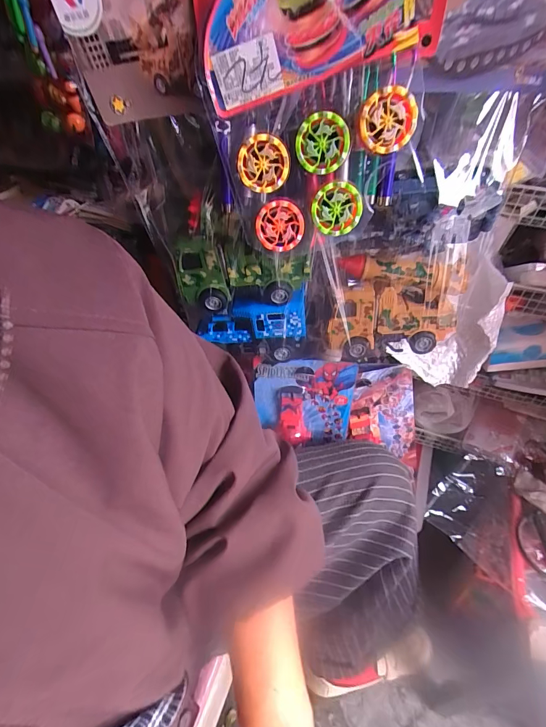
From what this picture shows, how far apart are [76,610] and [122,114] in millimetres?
354

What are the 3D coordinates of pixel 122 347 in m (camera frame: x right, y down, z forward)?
(-0.070, -0.008, 0.169)

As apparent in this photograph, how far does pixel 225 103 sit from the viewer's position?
27.8 centimetres

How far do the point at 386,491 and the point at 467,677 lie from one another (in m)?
0.43

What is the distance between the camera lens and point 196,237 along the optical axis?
0.37 metres

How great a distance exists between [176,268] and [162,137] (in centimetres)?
12.4

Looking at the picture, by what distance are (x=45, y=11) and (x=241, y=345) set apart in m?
1.28

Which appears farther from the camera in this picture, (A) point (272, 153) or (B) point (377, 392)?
(B) point (377, 392)

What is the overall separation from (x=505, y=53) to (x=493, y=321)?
0.916 feet

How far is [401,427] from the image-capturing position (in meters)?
0.58

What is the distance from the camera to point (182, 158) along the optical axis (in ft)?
1.21

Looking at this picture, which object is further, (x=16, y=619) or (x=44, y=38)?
(x=44, y=38)

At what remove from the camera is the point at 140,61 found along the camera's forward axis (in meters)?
0.28

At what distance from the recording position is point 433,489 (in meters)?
0.56

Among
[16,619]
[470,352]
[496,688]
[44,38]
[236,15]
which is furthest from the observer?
[44,38]

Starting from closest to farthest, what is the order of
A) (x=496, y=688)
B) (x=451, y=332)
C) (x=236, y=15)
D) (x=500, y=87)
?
(x=236, y=15) → (x=500, y=87) → (x=451, y=332) → (x=496, y=688)

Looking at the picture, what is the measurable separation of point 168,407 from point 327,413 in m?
0.36

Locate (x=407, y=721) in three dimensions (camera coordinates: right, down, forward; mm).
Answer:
(222, 592, 603)

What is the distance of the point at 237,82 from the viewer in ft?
0.87

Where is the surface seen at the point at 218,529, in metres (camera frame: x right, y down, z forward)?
(-0.040, 0.122, 0.267)

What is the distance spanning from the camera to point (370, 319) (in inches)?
16.48

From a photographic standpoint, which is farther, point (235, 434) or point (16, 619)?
point (235, 434)

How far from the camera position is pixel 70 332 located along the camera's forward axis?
15.5cm
